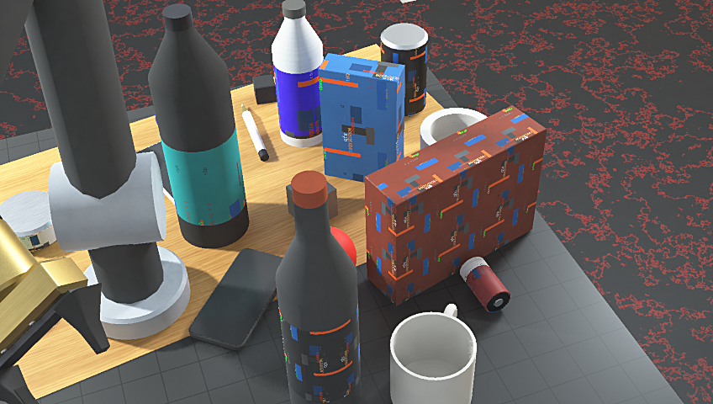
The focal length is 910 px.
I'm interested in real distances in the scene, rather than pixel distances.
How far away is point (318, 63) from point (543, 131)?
328mm

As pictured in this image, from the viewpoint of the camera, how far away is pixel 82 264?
1120mm

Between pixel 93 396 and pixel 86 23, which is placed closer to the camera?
pixel 86 23

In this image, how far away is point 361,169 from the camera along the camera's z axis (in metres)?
1.205

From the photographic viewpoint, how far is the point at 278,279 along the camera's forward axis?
83.2 centimetres

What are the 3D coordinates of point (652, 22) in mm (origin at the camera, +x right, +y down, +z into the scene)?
(968, -588, 2980)

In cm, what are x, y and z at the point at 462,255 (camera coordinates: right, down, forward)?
(12.5, 6.3, 108.0)

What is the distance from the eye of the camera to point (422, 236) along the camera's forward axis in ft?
3.310

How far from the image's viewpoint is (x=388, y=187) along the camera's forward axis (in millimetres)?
969

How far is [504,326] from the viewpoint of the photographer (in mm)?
1032

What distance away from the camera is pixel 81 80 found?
847 millimetres

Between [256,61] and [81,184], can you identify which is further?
[256,61]

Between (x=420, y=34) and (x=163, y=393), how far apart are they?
60.0 centimetres

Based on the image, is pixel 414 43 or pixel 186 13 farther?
pixel 414 43

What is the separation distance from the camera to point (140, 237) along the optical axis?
94.9 centimetres

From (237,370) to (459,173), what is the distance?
324mm

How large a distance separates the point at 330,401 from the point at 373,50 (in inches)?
27.69
